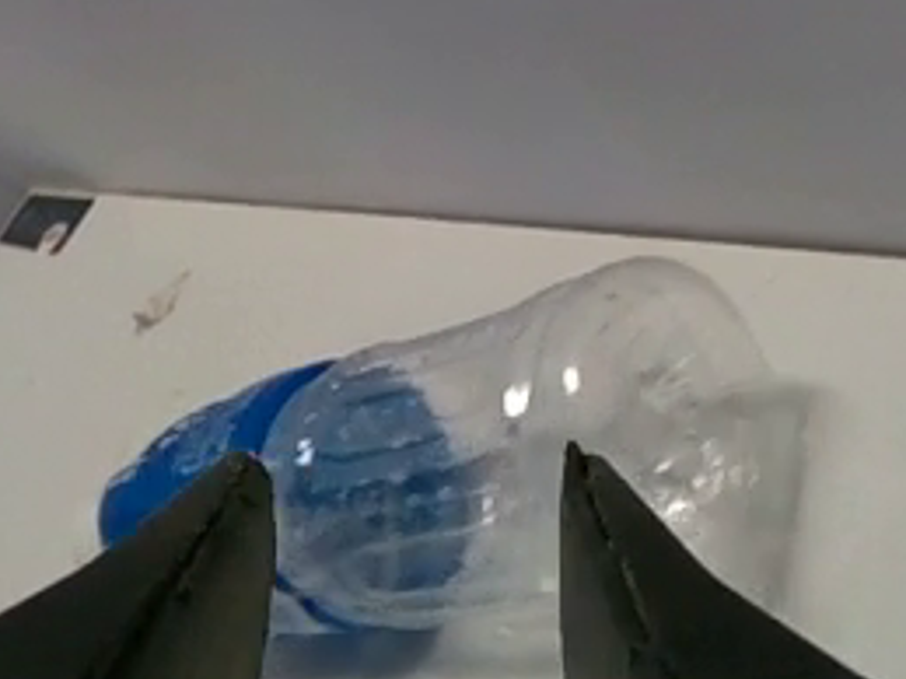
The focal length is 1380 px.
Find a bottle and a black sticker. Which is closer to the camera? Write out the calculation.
Bottle: pixel (414, 453), depth ~ 28.0 cm
Black sticker: pixel (47, 222), depth ~ 72.4 cm
Compare the depths: 28.0 < 72.4
Answer: bottle
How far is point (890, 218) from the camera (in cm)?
27.7
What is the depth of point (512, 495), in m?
0.275
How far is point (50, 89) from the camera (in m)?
0.566
